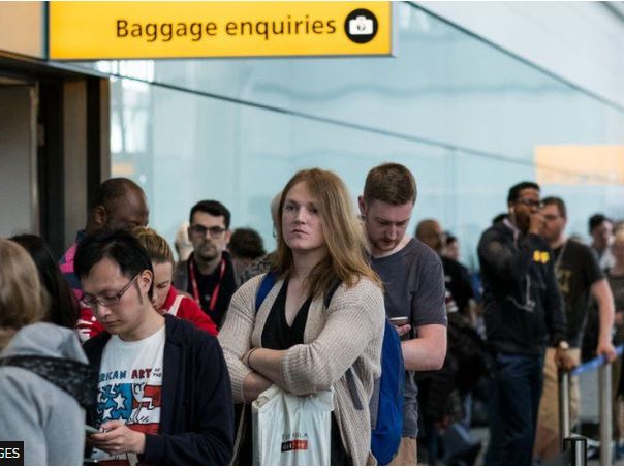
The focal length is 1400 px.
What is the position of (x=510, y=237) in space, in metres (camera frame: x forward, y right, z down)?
(8.84, 1.26, 0.02)

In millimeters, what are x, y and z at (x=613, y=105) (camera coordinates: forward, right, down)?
(23329, 5044, -2146)

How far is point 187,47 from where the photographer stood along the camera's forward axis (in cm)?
684

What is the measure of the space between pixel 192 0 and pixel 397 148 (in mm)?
6015

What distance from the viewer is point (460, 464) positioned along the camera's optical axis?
1068 cm

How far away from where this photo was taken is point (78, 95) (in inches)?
328

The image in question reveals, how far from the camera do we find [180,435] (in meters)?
3.73

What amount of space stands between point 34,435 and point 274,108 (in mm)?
7507

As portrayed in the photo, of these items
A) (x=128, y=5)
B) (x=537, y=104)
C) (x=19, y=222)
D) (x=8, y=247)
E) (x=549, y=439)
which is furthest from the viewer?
(x=537, y=104)

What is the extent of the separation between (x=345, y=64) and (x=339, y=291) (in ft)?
24.4

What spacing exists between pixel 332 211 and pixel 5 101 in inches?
177

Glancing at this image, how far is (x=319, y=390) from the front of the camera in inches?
160

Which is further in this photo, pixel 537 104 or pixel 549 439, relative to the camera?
pixel 537 104

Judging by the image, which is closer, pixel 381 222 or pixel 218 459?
pixel 218 459

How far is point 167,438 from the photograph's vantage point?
12.1 feet

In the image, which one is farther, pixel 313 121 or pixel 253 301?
pixel 313 121

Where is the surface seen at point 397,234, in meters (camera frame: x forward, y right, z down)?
(5.26, 0.32, 0.00)

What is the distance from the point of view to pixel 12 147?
8293 millimetres

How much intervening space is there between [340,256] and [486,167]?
37.8 feet

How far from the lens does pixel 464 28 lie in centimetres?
1372

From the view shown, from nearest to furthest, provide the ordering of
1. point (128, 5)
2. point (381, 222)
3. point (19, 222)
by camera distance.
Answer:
1. point (381, 222)
2. point (128, 5)
3. point (19, 222)

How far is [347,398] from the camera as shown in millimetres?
4206

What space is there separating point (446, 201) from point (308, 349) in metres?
10.4
